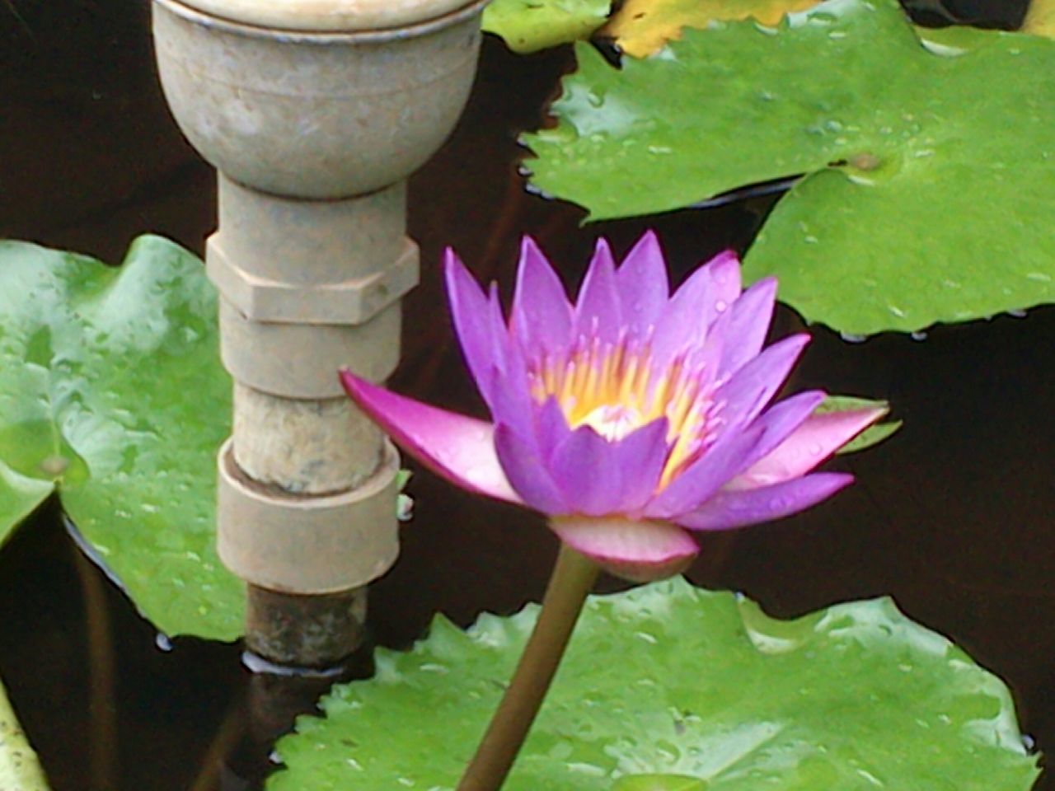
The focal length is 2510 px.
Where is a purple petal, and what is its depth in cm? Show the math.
Pixel: (764, 502)
Endpoints: (679, 523), (852, 479)
Size in the image = sqrt((852 - 679)^2 + (523 - 479)^2) = 179 px
True size ≈ 3.9 cm
Depth = focal length * true size / size in the image = 2510 * 3.9 / 179 = 54.7 cm
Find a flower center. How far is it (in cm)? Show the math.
Pixel: (629, 395)
Endpoints: (534, 362), (713, 425)
Size in the image = sqrt((713 - 534)^2 + (425 - 362)^2) = 190 px
True size ≈ 4.3 cm
Depth = focal length * true size / size in the image = 2510 * 4.3 / 190 = 56.8 cm
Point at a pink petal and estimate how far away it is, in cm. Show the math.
Pixel: (436, 439)
Endpoints: (341, 376), (520, 500)
Size in the image = sqrt((520 - 341)^2 + (500 - 376)^2) = 218 px
True size ≈ 4.9 cm
Depth = focal length * true size / size in the image = 2510 * 4.9 / 218 = 56.4 cm
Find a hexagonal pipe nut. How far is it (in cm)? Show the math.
Pixel: (311, 297)
Endpoints: (217, 286), (417, 283)
Size in the image = sqrt((417 - 217)^2 + (286 - 283)^2) = 200 px
True size ≈ 5.4 cm
Depth = focal length * true size / size in the image = 2510 * 5.4 / 200 = 67.8 cm
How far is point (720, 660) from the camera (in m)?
0.751
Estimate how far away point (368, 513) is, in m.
0.741
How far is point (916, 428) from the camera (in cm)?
94.1
